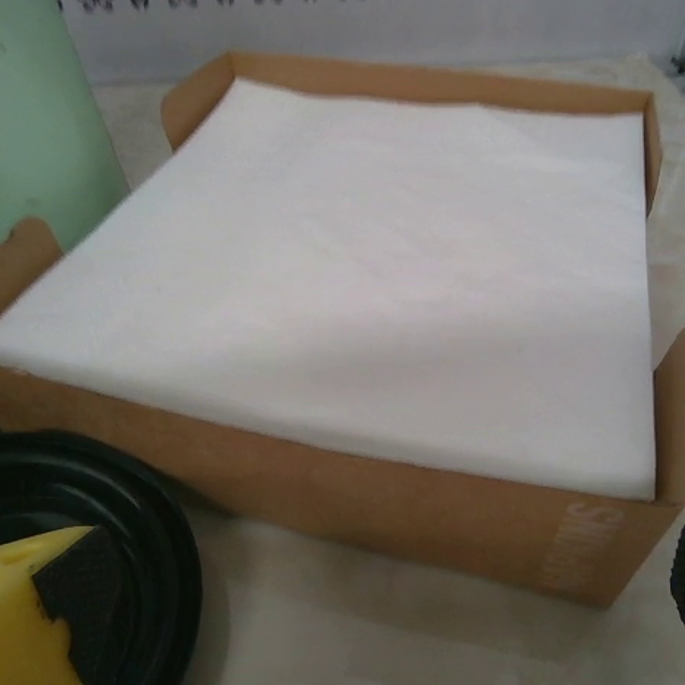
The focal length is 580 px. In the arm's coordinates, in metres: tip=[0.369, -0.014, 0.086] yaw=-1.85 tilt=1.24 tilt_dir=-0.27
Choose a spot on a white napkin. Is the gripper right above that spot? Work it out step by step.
White napkin: pixel (359, 277)
Going straight down, the gripper lands at: (402, 630)
Offset right in the image ≈ -0.013 m
Offset up in the image ≈ 0.111 m
Image right, in the arm's axes = (cos(yaw), sin(yaw)) = (cos(-1.85), sin(-1.85)) = (-0.276, -0.961)
Image up, in the arm's axes = (-sin(yaw), cos(yaw)) = (0.961, -0.276)
Move = offset right × image right + offset up × image up = -0.013 × (-0.276, -0.961) + 0.111 × (0.961, -0.276) = (0.110, -0.018) m
Target = tip + move = (0.369, -0.014) + (0.110, -0.018) = (0.479, -0.032) m
Distance to move = √(0.110² + (-0.018)²) = 0.111 m
Lined up (within 0.02 m)? 0.111 ≥ 0.02, so no
